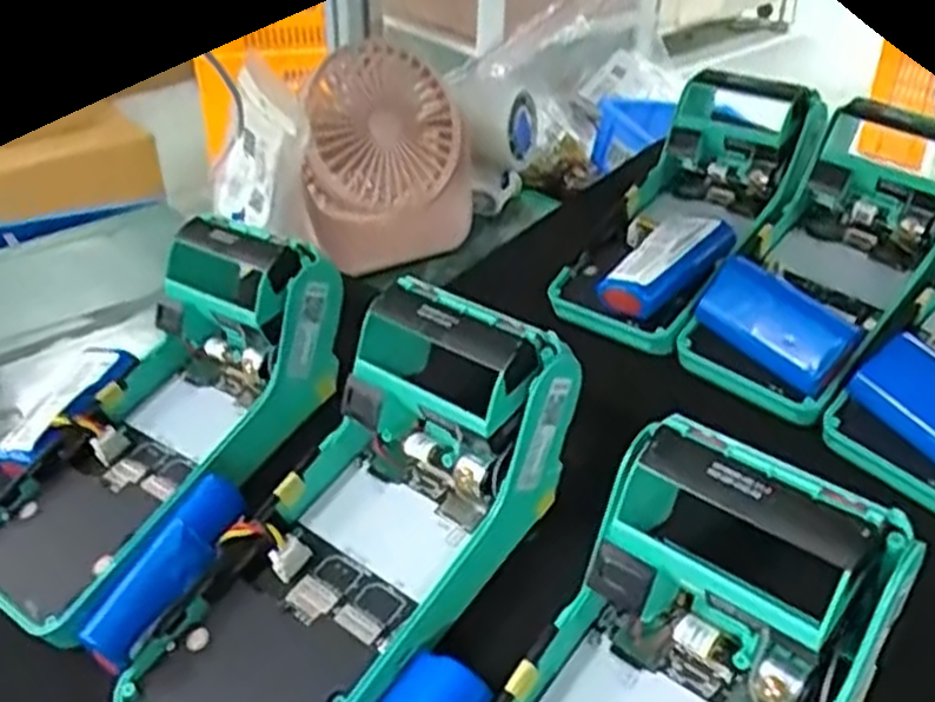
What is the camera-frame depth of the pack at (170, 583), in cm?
29.2
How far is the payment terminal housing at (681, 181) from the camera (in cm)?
46.3
